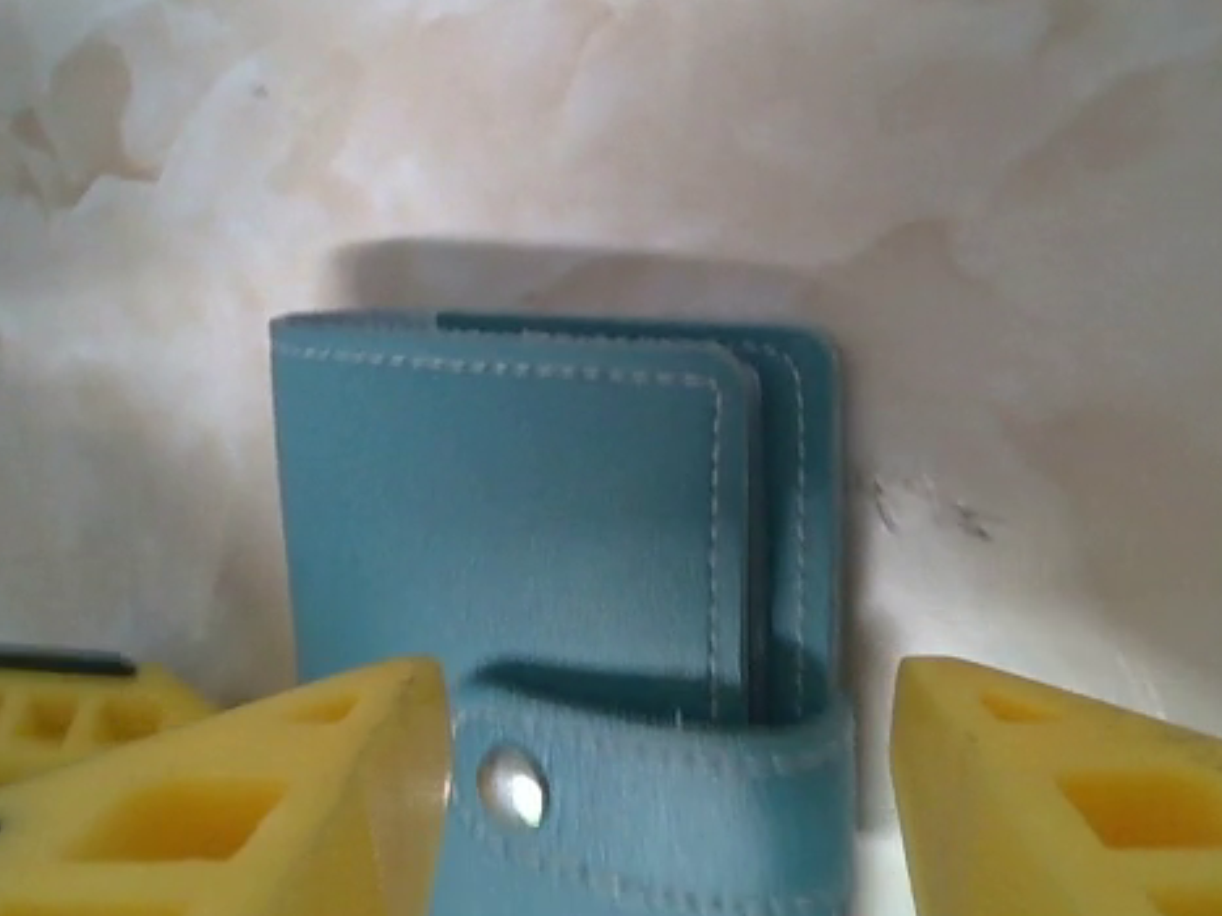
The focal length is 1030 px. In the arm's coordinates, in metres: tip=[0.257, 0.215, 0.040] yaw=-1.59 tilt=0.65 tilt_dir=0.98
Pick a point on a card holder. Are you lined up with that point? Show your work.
Card holder: at (535, 516)
Spot straight below the gripper: (715, 672)
Gap right in the picture ≈ -0.020 m
Gap up in the picture ≈ 0.014 m
Picture right, in the arm's axes = (cos(yaw), sin(yaw)) = (cos(-1.59), sin(-1.59)) = (-0.019, -1.000)
Picture up, in the arm's axes = (-sin(yaw), cos(yaw)) = (1.000, -0.019)
Move = gap right × picture right + gap up × picture up = -0.020 × (-0.019, -1.000) + 0.014 × (1.000, -0.019) = (0.014, 0.020) m
Goal = tip + move = (0.257, 0.215) + (0.014, 0.020) = (0.271, 0.235) m
Length of the move = √(0.014² + 0.020²) = 0.024 m
Lined up (within 0.02 m)? 0.024 ≥ 0.02, so no
